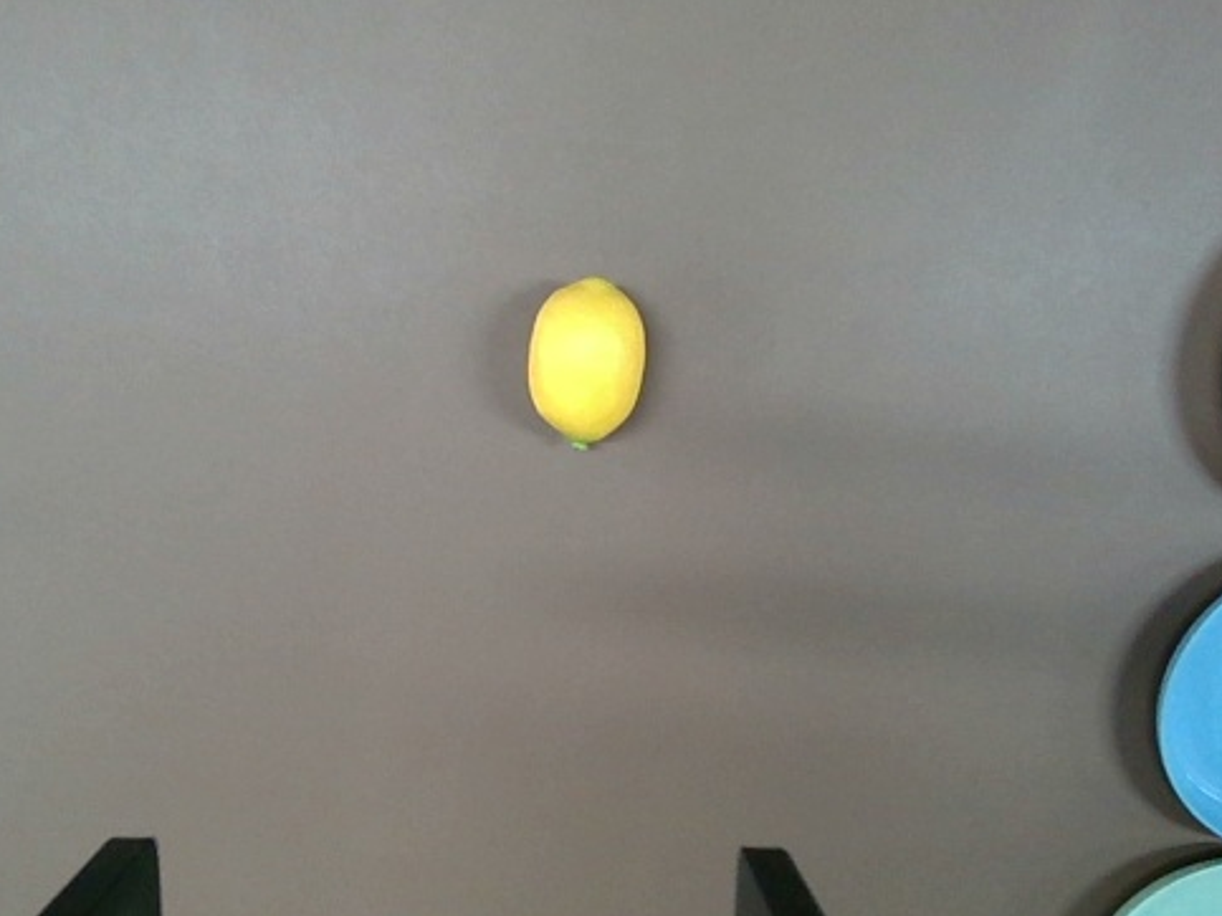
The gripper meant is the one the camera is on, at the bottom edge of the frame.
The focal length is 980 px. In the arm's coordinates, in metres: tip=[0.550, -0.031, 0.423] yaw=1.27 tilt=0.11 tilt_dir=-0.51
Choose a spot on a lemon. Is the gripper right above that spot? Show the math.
Lemon: pixel (585, 363)
Spot straight below the gripper: (510, 488)
Offset right in the image ≈ 0.042 m
Offset up in the image ≈ 0.074 m
Image right, in the arm's axes = (cos(yaw), sin(yaw)) = (cos(1.27), sin(1.27)) = (0.296, 0.955)
Image up, in the arm's axes = (-sin(yaw), cos(yaw)) = (-0.955, 0.296)
Move = offset right × image right + offset up × image up = 0.042 × (0.296, 0.955) + 0.074 × (-0.955, 0.296) = (-0.058, 0.062) m
New position = tip + move = (0.550, -0.031) + (-0.058, 0.062) = (0.492, 0.031) m
Length of the move = √((-0.058)² + 0.062²) = 0.085 m
Lined up (within 0.02 m)? 0.085 ≥ 0.02, so no
